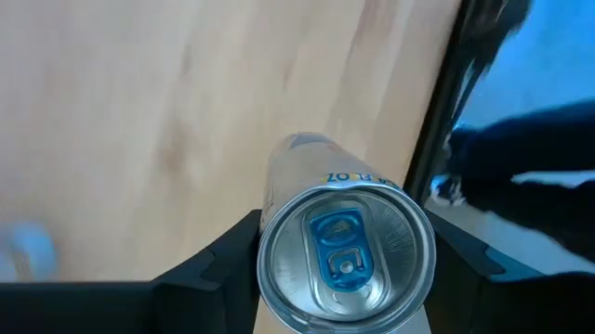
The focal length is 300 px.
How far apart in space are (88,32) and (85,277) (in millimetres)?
212

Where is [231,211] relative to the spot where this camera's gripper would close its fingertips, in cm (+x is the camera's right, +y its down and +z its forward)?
(-7.4, 1.9, 17.0)

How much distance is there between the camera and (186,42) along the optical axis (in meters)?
0.262

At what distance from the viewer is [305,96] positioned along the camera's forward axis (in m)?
0.283

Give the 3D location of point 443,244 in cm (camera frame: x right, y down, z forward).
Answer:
(3.6, 1.9, 7.6)

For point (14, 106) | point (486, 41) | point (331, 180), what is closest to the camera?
point (331, 180)

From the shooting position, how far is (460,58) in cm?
29.8

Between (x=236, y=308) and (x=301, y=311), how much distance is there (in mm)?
26

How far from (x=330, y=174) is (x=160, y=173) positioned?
228 mm

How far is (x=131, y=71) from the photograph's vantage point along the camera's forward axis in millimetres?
256

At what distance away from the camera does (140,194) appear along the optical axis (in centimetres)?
26.5

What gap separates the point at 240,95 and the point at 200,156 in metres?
0.066

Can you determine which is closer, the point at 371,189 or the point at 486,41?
the point at 371,189

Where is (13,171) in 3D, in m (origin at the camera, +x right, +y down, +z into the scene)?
(-0.238, 0.001, 0.247)

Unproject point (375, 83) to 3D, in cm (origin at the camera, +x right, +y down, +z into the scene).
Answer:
(7.3, -8.5, 29.4)

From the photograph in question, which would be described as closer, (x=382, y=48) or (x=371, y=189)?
(x=371, y=189)

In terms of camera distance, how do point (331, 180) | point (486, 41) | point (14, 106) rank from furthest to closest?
1. point (486, 41)
2. point (14, 106)
3. point (331, 180)

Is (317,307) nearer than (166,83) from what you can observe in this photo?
Yes

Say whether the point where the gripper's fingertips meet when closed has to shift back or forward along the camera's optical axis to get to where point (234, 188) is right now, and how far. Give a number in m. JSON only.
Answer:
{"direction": "forward", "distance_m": 0.169}

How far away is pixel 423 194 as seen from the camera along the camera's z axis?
1.022ft

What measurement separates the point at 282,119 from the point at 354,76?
3.22 inches

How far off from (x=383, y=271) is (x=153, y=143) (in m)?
0.242

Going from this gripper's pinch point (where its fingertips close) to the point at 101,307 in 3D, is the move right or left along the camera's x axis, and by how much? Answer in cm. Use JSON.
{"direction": "left", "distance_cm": 3.4}

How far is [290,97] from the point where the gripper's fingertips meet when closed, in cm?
19.3

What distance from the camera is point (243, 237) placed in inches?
3.14

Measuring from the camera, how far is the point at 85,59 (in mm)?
250

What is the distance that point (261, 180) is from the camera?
282mm
